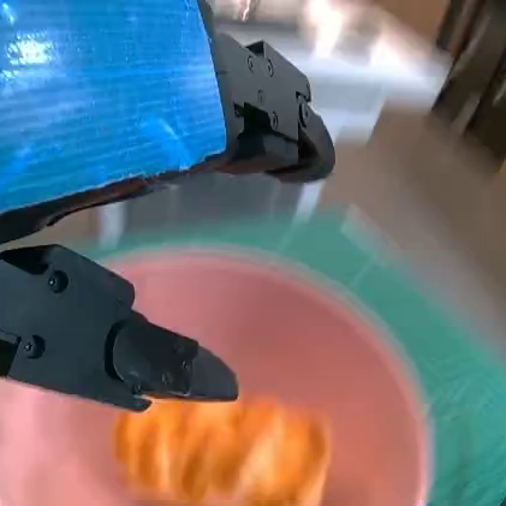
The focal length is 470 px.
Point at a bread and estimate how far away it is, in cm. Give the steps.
Location: (243, 465)
Opposite edges: (116, 421), (323, 485)
Size in the image = √((323 - 116)² + (485 - 421)²) = 217 px
Physical size ≈ 10.1 cm
Depth = focal length · physical size / size in the image = 470 · 10.1 / 217 = 21.9 cm
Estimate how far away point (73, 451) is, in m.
0.208
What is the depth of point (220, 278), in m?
0.258
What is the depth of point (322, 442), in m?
0.229
